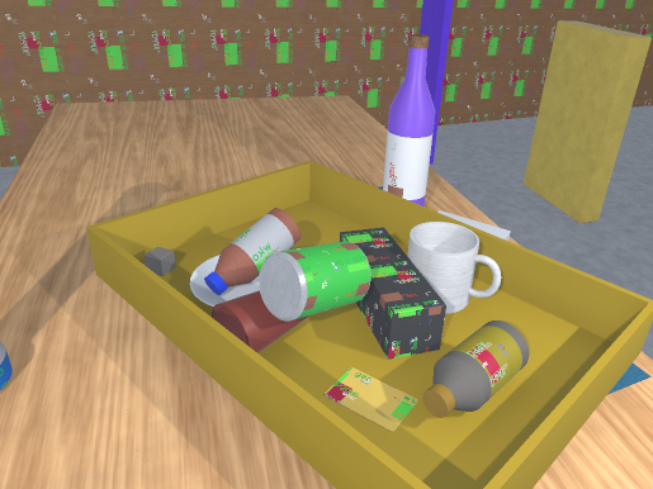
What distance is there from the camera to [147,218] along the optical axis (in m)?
0.797

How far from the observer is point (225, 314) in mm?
637

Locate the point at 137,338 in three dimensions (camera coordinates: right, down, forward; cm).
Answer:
(-22.3, 11.2, 66.5)

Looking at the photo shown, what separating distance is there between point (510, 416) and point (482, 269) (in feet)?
0.864

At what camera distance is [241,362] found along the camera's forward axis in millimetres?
542

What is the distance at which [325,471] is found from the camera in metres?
0.490

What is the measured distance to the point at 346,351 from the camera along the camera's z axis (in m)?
0.644

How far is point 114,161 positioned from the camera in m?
1.169

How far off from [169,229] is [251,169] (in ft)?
1.180

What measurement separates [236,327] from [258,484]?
201 mm

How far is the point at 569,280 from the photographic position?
68.2 cm

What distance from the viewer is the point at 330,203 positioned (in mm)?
977

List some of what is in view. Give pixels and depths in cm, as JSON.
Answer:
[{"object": "cube", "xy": [160, 261], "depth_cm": 76.6}, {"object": "bottle", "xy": [476, 369], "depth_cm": 53.4}]

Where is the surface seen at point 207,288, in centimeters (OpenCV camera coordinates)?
(-15.7, 5.8, 73.5)
